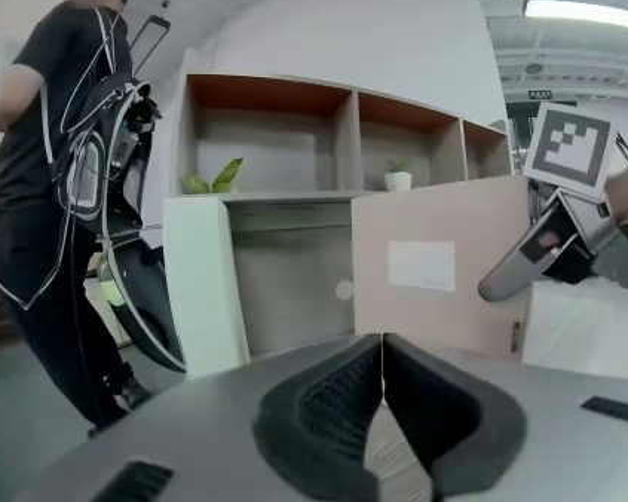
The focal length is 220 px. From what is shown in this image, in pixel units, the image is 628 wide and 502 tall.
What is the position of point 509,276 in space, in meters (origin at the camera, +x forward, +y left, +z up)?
(0.141, -0.160, -0.027)

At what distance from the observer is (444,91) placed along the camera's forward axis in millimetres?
652

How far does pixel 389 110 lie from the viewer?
440 mm

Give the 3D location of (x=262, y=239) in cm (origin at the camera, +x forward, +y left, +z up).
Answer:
(49.3, 11.2, 2.3)

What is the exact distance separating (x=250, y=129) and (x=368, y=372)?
1.682ft

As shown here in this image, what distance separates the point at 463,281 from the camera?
0.187 meters

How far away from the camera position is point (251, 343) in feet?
1.693

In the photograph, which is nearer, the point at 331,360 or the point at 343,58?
the point at 331,360

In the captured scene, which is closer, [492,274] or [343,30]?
[492,274]

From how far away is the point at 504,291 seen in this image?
0.485 ft

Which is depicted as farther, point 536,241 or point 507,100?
point 507,100

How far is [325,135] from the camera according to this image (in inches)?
19.74

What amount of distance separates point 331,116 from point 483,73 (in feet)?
2.372

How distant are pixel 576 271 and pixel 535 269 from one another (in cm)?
7.2

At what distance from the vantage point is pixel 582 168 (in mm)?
76

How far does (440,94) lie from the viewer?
66.3 cm

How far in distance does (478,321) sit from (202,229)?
293 millimetres

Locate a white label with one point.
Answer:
[420, 266]
